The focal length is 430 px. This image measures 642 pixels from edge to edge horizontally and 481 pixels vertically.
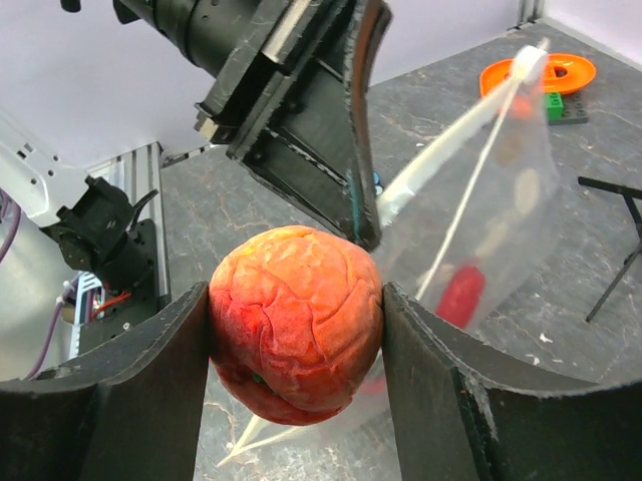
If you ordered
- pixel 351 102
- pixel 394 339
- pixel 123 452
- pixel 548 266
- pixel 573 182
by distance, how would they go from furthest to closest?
pixel 573 182, pixel 548 266, pixel 351 102, pixel 394 339, pixel 123 452

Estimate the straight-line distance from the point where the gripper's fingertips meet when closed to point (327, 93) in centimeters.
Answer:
10.2

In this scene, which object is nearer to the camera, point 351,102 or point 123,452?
point 123,452

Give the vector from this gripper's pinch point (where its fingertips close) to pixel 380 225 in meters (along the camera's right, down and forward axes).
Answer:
(0.038, -0.025, 0.073)

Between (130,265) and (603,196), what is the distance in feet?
1.809

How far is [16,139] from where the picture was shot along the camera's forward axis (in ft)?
1.296

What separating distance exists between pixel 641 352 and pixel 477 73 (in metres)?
0.480

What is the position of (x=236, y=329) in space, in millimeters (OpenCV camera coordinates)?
(-24, 25, 120)

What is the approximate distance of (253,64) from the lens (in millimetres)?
187

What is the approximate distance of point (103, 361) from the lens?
79 millimetres

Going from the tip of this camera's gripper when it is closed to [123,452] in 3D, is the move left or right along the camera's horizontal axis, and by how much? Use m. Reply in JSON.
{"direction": "left", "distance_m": 0.024}

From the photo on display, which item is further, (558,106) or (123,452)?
(558,106)

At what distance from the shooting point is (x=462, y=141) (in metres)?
0.217

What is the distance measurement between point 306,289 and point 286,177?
0.358 feet

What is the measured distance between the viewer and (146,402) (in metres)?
0.078

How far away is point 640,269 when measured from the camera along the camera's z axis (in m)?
0.429

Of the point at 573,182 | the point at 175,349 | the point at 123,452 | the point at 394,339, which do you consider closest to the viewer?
the point at 123,452

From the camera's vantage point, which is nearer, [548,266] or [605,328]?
[605,328]

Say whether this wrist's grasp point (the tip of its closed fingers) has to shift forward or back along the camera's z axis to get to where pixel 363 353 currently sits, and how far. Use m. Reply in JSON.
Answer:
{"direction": "back", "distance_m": 0.026}

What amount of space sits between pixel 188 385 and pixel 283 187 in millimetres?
130

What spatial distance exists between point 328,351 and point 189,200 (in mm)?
573

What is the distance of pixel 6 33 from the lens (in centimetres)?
59.4

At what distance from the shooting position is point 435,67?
0.734m

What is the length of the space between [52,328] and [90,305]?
0.169 feet

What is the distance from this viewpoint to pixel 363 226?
215 mm

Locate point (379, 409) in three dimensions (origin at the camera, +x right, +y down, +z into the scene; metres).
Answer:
(0.052, 0.151, 0.388)

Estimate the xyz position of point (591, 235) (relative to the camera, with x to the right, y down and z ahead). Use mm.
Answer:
(282, -5, 462)
